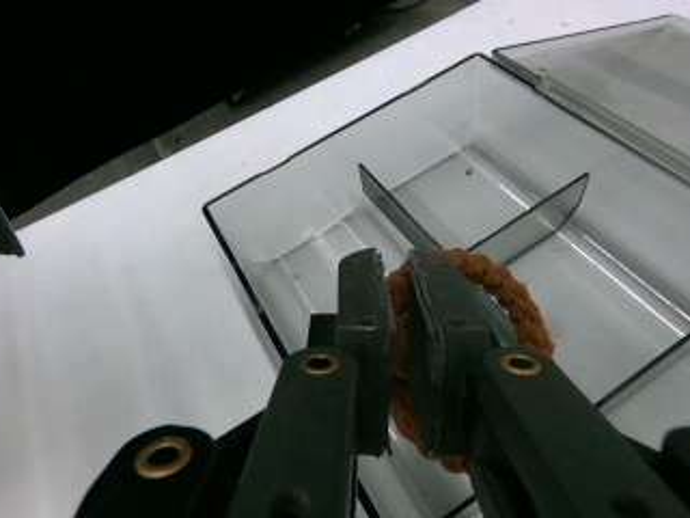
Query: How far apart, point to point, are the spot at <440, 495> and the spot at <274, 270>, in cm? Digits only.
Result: 10.6
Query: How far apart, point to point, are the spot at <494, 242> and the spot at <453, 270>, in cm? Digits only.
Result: 7.1
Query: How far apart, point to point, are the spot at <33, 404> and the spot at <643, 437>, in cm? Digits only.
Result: 21.9
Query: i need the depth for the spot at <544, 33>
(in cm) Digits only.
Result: 25.3
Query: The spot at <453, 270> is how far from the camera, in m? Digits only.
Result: 0.093
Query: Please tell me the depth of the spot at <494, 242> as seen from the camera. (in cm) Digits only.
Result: 15.7
